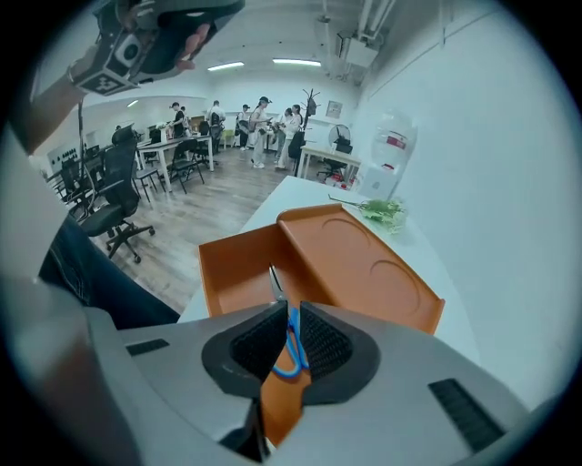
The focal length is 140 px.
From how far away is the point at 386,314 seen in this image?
0.401ft

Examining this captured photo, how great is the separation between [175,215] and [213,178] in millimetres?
1213

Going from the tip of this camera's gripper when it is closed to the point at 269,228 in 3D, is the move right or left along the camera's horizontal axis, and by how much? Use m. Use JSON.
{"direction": "left", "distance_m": 0.030}

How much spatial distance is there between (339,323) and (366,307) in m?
0.084

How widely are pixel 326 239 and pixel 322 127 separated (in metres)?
5.319

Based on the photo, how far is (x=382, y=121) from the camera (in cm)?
80.0

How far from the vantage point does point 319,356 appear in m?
0.074

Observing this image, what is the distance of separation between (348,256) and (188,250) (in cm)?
142.8

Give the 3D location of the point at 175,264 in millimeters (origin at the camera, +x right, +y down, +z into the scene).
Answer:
(-1050, 270, 981)

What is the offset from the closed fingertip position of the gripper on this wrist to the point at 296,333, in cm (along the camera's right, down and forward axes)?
(1.1, 8.0, 5.4)

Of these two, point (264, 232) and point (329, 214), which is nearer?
point (264, 232)

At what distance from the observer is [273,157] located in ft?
12.930

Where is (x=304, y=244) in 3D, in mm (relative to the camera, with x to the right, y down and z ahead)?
(14, 14, 184)

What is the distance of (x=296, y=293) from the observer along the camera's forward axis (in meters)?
0.202

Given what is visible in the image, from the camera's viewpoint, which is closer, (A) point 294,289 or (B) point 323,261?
(B) point 323,261

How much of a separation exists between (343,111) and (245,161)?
3.582m

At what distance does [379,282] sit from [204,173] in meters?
3.368

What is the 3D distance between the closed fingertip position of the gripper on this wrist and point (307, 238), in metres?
0.103

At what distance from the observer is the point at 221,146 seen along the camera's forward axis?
439.6 centimetres

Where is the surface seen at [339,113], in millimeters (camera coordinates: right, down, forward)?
(1509, -3959, 3522)

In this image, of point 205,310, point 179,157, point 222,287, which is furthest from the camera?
point 179,157

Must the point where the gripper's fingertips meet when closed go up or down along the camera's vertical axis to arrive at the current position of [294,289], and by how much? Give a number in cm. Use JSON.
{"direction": "down", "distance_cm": 3.5}

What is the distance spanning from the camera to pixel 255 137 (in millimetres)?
2821

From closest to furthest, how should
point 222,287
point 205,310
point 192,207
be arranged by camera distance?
point 205,310, point 222,287, point 192,207

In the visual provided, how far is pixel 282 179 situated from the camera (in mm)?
2667

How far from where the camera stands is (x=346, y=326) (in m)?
0.065

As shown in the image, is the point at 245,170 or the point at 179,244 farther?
the point at 245,170
